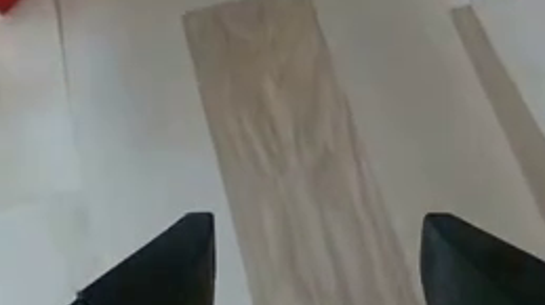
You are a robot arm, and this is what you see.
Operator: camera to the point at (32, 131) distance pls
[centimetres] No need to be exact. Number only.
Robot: 22
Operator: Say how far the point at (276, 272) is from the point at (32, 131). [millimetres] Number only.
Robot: 94
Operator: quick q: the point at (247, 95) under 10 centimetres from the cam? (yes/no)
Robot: No
